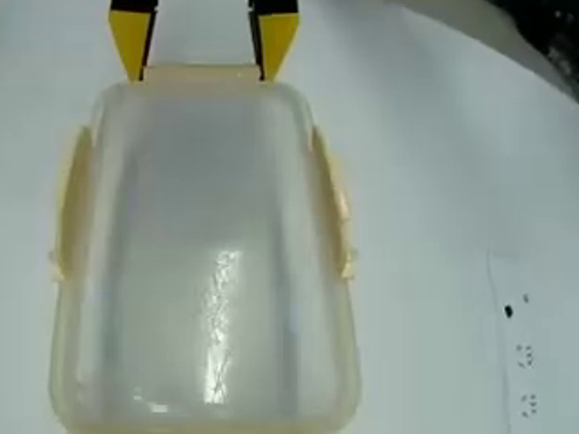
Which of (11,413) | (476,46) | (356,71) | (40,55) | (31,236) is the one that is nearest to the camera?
(11,413)

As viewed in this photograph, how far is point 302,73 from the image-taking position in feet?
1.215

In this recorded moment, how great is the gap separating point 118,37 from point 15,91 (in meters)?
0.193

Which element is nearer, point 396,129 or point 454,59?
point 396,129

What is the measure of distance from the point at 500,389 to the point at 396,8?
57.0 centimetres

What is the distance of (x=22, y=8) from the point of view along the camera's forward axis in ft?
1.146

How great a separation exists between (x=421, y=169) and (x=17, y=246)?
0.338 meters

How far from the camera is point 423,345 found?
252 millimetres

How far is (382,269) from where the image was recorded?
0.894 feet

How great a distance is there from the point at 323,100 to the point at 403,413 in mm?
272

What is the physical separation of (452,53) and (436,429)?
1.733ft

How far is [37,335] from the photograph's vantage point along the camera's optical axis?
0.181 meters

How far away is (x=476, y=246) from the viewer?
31.9 centimetres

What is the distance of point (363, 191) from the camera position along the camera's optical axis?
30.6 cm

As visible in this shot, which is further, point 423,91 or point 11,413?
point 423,91

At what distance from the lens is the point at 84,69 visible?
304 millimetres

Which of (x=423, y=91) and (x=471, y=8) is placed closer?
(x=423, y=91)

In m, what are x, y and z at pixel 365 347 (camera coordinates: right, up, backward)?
(0.052, -0.082, -0.238)

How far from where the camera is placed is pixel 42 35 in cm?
32.3

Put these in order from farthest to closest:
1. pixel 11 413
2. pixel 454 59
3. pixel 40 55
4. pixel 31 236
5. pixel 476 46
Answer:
pixel 476 46 > pixel 454 59 > pixel 40 55 > pixel 31 236 > pixel 11 413

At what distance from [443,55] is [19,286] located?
59.1cm

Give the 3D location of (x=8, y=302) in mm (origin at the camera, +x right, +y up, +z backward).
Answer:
(-170, -48, -184)

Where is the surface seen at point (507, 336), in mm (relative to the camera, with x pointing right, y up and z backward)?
(193, -90, -282)
